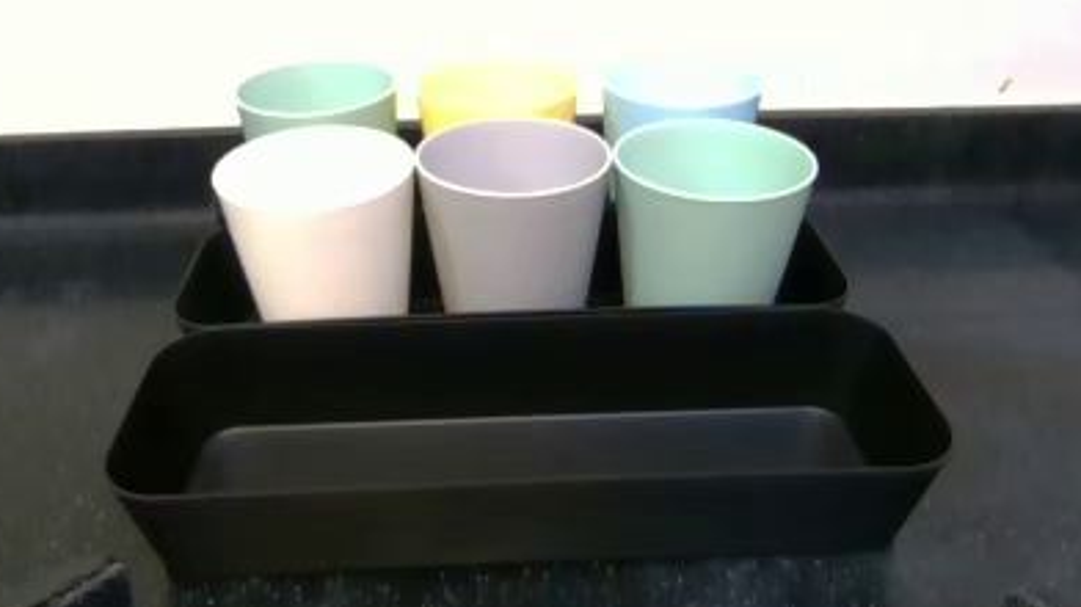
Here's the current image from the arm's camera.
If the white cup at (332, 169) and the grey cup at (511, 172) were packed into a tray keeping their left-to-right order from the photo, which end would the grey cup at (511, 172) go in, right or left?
right
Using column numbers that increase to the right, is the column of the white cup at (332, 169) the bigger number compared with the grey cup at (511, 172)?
no
